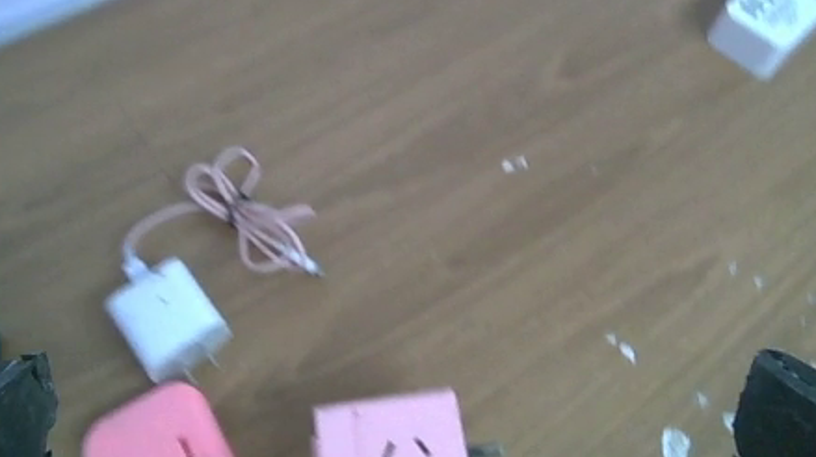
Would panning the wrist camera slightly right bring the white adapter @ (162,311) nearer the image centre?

no

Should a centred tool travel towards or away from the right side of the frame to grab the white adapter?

away from

